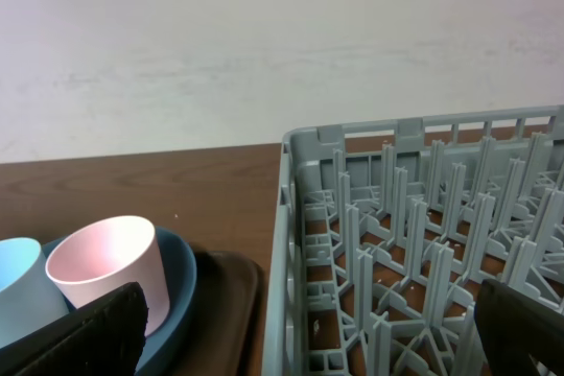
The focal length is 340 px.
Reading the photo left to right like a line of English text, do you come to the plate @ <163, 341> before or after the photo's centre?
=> before
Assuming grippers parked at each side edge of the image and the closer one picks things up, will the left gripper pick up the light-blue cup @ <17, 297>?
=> yes
